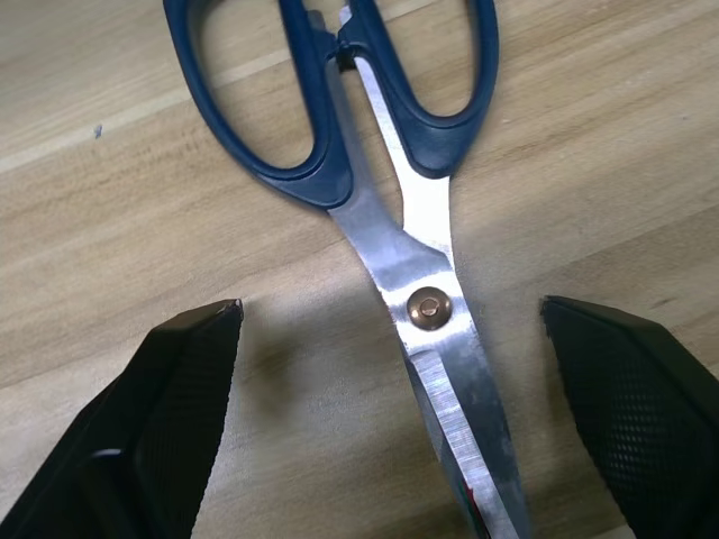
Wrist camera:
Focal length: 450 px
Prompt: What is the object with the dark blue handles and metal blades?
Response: a pair of scissors

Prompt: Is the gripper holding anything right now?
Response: No, its jaws are open and nothing is gripped between them.

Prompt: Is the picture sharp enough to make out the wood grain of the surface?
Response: yes, the grain is visible

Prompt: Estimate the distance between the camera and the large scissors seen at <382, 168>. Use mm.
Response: 111 millimeters

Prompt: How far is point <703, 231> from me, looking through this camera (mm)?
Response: 105 millimeters

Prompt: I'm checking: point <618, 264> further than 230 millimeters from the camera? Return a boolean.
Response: false

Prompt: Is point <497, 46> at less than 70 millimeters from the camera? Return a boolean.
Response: false

